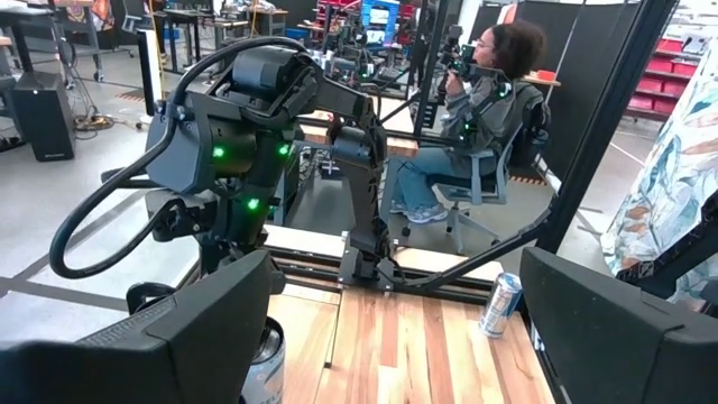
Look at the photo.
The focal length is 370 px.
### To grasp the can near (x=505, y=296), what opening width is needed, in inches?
about 2.0 in

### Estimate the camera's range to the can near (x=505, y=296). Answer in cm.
about 71.8 cm

